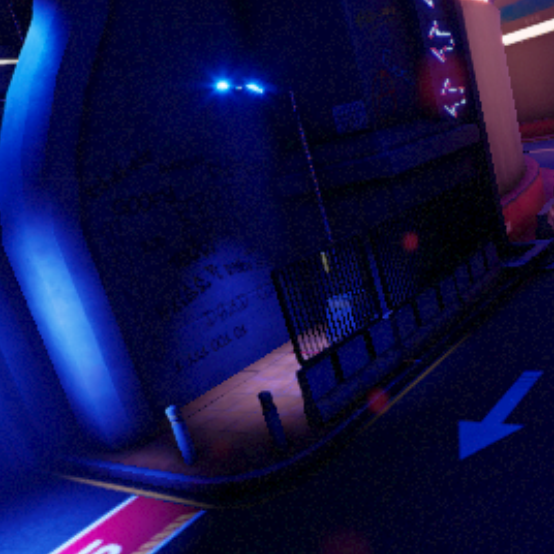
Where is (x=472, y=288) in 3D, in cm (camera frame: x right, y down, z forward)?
(477, 29, 1537)

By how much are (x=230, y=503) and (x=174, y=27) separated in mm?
10207

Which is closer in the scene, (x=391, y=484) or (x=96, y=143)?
(x=391, y=484)

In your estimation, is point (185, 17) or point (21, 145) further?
point (185, 17)

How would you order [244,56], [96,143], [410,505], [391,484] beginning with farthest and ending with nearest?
[244,56] → [96,143] → [391,484] → [410,505]

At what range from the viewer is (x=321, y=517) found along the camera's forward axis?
9030 millimetres

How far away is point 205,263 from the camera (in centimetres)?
1530

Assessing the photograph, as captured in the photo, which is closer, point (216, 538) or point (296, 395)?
point (216, 538)

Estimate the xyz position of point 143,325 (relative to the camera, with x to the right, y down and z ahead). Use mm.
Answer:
(-2548, 1030, 14101)

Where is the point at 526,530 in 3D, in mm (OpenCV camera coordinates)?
(2957, 3007, 7283)

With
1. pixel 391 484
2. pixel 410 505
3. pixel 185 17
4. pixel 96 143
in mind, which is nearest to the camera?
pixel 410 505

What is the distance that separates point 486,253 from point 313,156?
496 cm

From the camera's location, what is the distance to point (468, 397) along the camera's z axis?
11.1m

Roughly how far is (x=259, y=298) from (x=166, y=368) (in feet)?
10.0

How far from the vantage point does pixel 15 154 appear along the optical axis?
42.1ft

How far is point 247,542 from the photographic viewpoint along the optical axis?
9.07 m

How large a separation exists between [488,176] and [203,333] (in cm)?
935

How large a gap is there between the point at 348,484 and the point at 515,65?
5108 cm

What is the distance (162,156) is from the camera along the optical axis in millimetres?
14738

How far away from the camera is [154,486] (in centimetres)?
1170

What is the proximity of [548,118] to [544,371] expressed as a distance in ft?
149

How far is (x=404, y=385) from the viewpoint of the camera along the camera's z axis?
40.7 feet

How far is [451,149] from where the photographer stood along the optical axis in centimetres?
1614
